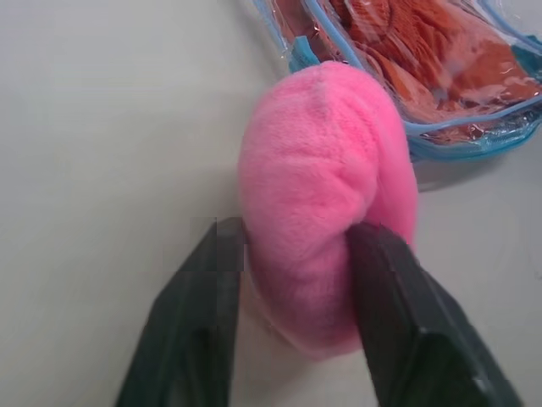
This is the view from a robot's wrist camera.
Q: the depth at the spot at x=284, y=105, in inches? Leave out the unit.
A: 3.5
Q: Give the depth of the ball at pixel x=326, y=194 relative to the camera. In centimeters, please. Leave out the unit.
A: 7.8
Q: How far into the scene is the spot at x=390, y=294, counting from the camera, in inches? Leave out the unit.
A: 2.6
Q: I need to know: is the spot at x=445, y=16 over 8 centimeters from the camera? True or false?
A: true
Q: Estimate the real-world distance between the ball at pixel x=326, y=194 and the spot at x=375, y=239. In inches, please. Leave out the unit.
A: 0.6
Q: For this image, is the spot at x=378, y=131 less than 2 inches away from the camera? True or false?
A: false
